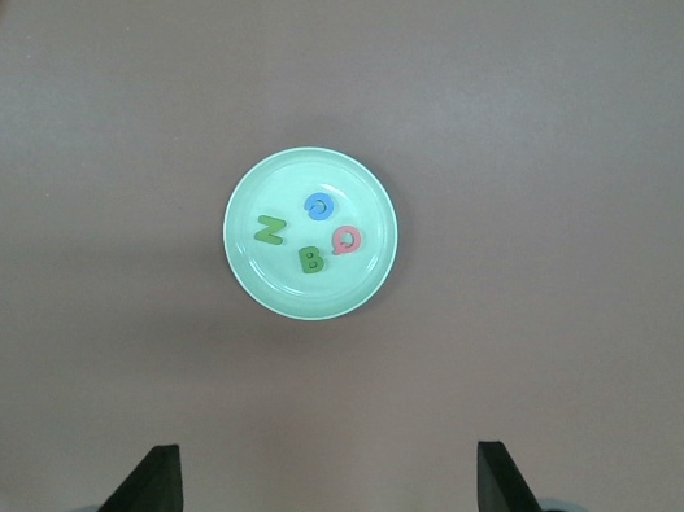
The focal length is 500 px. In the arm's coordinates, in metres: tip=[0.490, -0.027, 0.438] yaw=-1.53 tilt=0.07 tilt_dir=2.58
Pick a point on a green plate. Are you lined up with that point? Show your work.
Green plate: at (309, 221)
Spot straight below the gripper: (365, 254)
Gap right in the picture ≈ -0.064 m
Gap up in the picture ≈ 0.040 m
Picture right, in the arm's axes = (cos(yaw), sin(yaw)) = (cos(-1.53), sin(-1.53)) = (0.041, -0.999)
Picture up, in the arm's axes = (-sin(yaw), cos(yaw)) = (0.999, 0.041)
Move = gap right · picture right + gap up · picture up = -0.064 · (0.041, -0.999) + 0.040 · (0.999, 0.041) = (0.037, 0.066) m
Goal = tip + move = (0.490, -0.027) + (0.037, 0.066) = (0.527, 0.039) m
Distance to move = √(0.037² + 0.066²) = 0.076 m
Lined up (within 0.02 m)? 0.076 ≥ 0.02, so no
